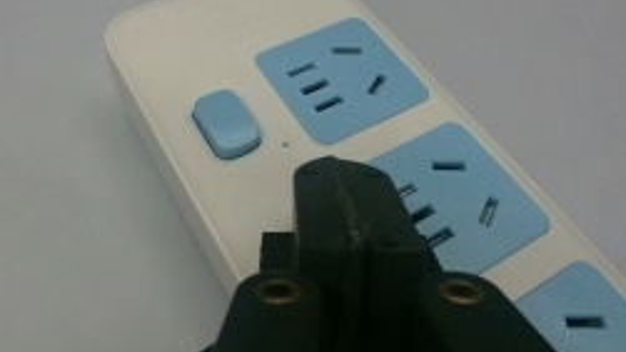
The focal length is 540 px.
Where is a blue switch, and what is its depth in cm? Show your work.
Pixel: (225, 121)
Endpoints: (204, 138), (249, 110)
Size in pixels = sqrt((249 - 204)^2 + (138 - 110)^2) = 53 px
Physical size ≈ 1.2 cm
Depth = focal length * physical size / size in pixels = 540 * 1.2 / 53 = 12.2 cm
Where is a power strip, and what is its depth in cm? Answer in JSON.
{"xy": [268, 81], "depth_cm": 13.6}
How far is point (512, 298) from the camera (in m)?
0.11
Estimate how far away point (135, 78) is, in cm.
13.6
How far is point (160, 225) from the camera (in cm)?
14.6
